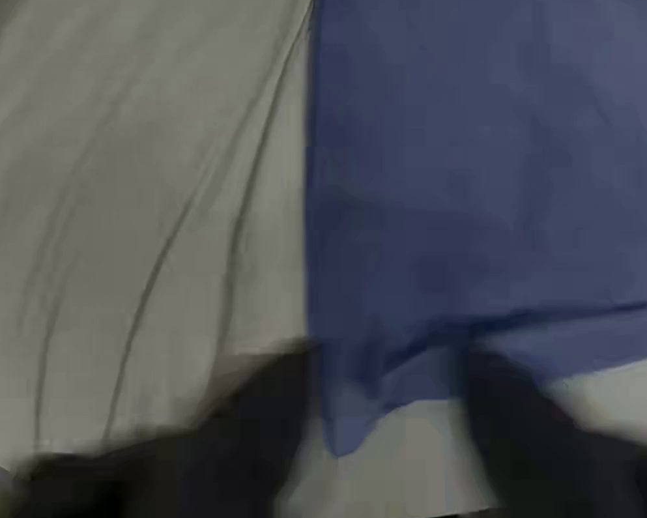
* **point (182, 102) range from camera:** 220 mm
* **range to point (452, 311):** 199 mm
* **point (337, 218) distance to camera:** 209 mm
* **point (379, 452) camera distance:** 187 mm
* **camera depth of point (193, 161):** 212 mm
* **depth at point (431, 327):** 197 mm
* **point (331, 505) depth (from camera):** 181 mm
